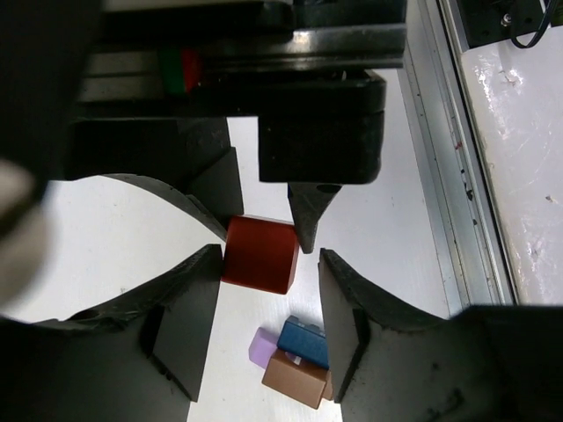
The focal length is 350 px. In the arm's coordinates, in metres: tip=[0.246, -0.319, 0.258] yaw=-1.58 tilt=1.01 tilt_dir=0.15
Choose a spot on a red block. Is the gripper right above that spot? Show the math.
Red block: at (262, 246)
Spot straight below the gripper: (267, 252)
Error right in the image: about -0.002 m
Error up in the image: about 0.002 m
Image right, in the arm's axes = (cos(yaw), sin(yaw)) = (cos(-1.58), sin(-1.58)) = (-0.009, -1.000)
Image up, in the arm's axes = (-sin(yaw), cos(yaw)) = (1.000, -0.009)
Move = error right * image right + error up * image up = -0.002 * (-0.009, -1.000) + 0.002 * (1.000, -0.009) = (0.002, 0.002) m
New position = tip + move = (0.246, -0.319) + (0.002, 0.002) = (0.248, -0.317) m
Distance to move = sqrt(0.002^2 + 0.002^2) = 0.003 m
Lined up (within 0.02 m)? 0.003 < 0.02, so yes
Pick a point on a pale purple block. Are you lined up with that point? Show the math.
Pale purple block: at (262, 347)
Spot straight below the gripper: (267, 252)
Error right in the image: about -0.071 m
Error up in the image: about -0.103 m
Image right, in the arm's axes = (cos(yaw), sin(yaw)) = (cos(-1.58), sin(-1.58)) = (-0.009, -1.000)
Image up, in the arm's axes = (-sin(yaw), cos(yaw)) = (1.000, -0.009)
Move = error right * image right + error up * image up = -0.071 * (-0.009, -1.000) + (-0.103) * (1.000, -0.009) = (-0.102, 0.072) m
New position = tip + move = (0.246, -0.319) + (-0.102, 0.072) = (0.144, -0.247) m
Distance to move = sqrt((-0.102)^2 + 0.072^2) = 0.125 m
Lined up (within 0.02 m)? 0.125 >= 0.02, so no
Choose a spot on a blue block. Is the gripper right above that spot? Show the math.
Blue block: at (303, 340)
Spot straight below the gripper: (267, 252)
Error right in the image: about -0.026 m (measured parallel to the ground, though from here the point appears right of the landing spot)
Error up in the image: about -0.091 m
Image right, in the arm's axes = (cos(yaw), sin(yaw)) = (cos(-1.58), sin(-1.58)) = (-0.009, -1.000)
Image up, in the arm's axes = (-sin(yaw), cos(yaw)) = (1.000, -0.009)
Move = error right * image right + error up * image up = -0.026 * (-0.009, -1.000) + (-0.091) * (1.000, -0.009) = (-0.091, 0.027) m
New position = tip + move = (0.246, -0.319) + (-0.091, 0.027) = (0.155, -0.292) m
Distance to move = sqrt((-0.091)^2 + 0.027^2) = 0.095 m
Lined up (within 0.02 m)? 0.095 >= 0.02, so no
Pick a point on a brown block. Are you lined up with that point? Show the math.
Brown block: at (302, 381)
Spot straight below the gripper: (267, 252)
Error right in the image: about -0.023 m (measured parallel to the ground, though from here the point appears right of the landing spot)
Error up in the image: about -0.124 m
Image right, in the arm's axes = (cos(yaw), sin(yaw)) = (cos(-1.58), sin(-1.58)) = (-0.009, -1.000)
Image up, in the arm's axes = (-sin(yaw), cos(yaw)) = (1.000, -0.009)
Move = error right * image right + error up * image up = -0.023 * (-0.009, -1.000) + (-0.124) * (1.000, -0.009) = (-0.124, 0.024) m
New position = tip + move = (0.246, -0.319) + (-0.124, 0.024) = (0.122, -0.295) m
Distance to move = sqrt((-0.124)^2 + 0.024^2) = 0.126 m
Lined up (within 0.02 m)? 0.126 >= 0.02, so no
